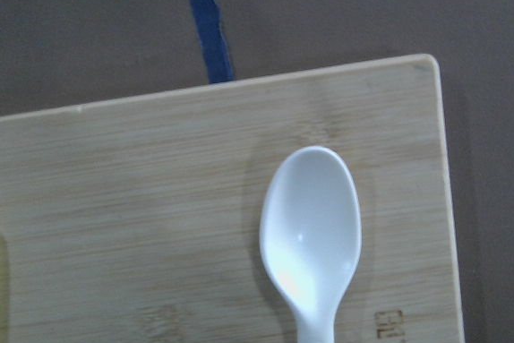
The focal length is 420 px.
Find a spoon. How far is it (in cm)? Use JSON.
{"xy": [309, 235], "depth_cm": 13.8}
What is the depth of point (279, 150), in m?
0.14
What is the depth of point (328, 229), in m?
0.14
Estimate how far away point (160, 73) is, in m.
0.15
